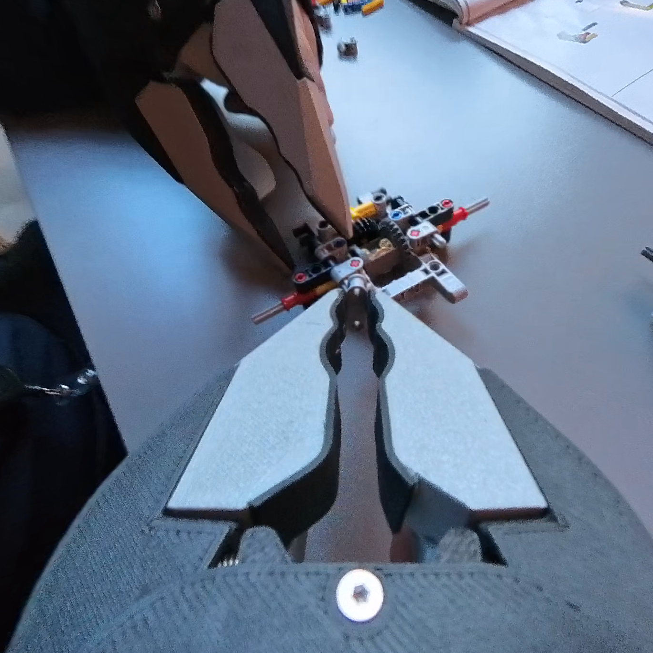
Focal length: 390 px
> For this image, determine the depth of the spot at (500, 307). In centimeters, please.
Close to 18.4 centimeters.
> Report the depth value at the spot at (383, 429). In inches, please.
Somewhere near 3.1 inches.
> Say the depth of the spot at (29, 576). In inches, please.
Maybe 7.9 inches.
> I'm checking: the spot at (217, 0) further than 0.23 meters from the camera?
No.
